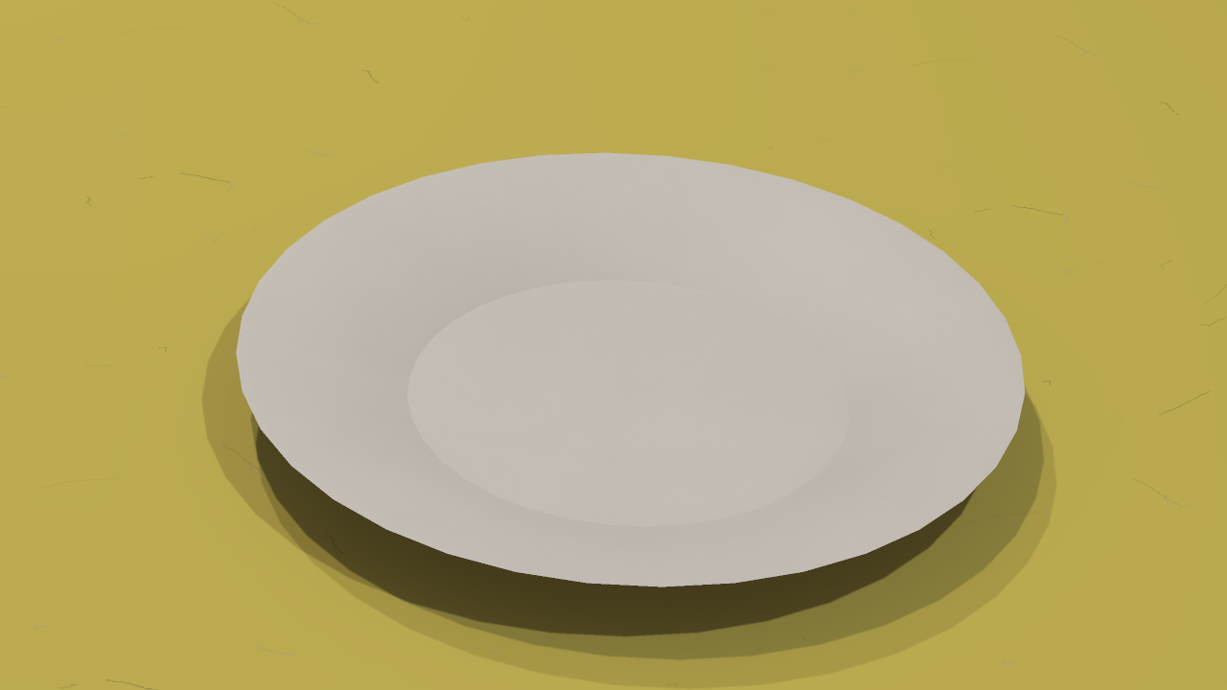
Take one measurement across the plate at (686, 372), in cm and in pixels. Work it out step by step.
Actual span ≈ 17.2 cm
Opposite edges: (237, 349), (1024, 390)
Apparent span = √((1024 - 237)² + (390 - 349)²) = 788 px
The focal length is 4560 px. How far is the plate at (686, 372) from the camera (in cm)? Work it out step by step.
Depth = focal length × actual span / apparent span = 4560 × 17.2 / 788 = 99.5 cm
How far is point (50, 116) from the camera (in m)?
1.105
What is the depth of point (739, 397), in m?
1.009
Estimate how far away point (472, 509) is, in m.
0.957
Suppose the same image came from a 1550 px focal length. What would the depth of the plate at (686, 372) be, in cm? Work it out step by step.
Depth = focal length × actual span / apparent span = 1550 × 17.2 / 788 = 33.8 cm
